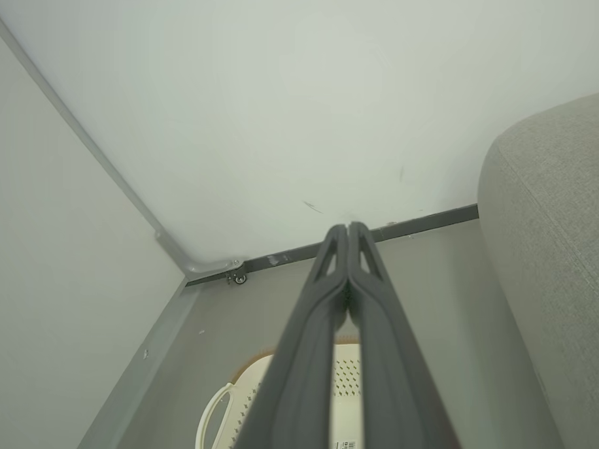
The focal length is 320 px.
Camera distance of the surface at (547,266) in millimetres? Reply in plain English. From where the picture was taken, the surface at (547,266) is about 295 mm away.
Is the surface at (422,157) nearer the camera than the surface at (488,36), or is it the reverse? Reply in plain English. Comparing the surface at (422,157) and the surface at (488,36), the smaller distance from the camera belongs to the surface at (488,36).
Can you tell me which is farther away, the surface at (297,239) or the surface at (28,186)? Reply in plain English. Measured from the camera, the farther of the surface at (297,239) and the surface at (28,186) is the surface at (297,239).
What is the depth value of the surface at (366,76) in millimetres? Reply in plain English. The surface at (366,76) has a depth from the camera of 688 mm.
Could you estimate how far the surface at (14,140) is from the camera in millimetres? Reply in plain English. The camera sees the surface at (14,140) at a depth of 765 mm.
